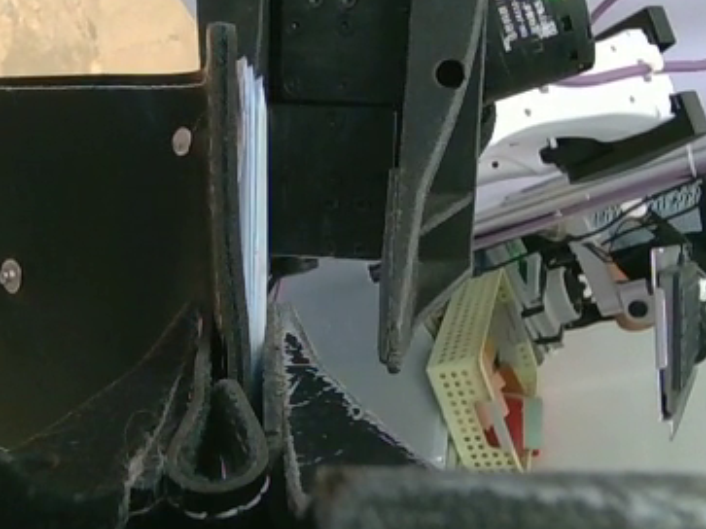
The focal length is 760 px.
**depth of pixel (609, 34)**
493 millimetres

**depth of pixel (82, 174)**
162 millimetres

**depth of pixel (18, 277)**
167 millimetres

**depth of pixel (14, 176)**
165 millimetres

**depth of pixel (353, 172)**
237 millimetres

